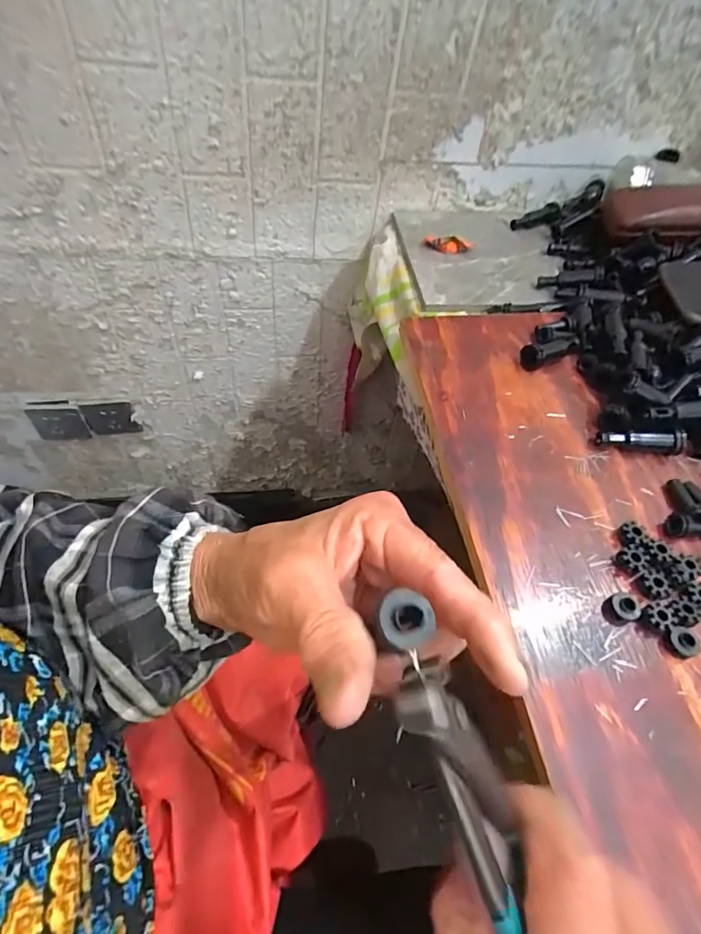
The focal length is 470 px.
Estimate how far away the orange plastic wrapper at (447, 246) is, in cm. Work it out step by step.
Opposite edges: (423, 245), (471, 245)
Real span ≈ 5.6 cm
Apparent span = 471 − 423 = 48 px
Distance from the camera = focal length × real span ÷ apparent span = 470 × 5.6 ÷ 48 = 54.8 cm
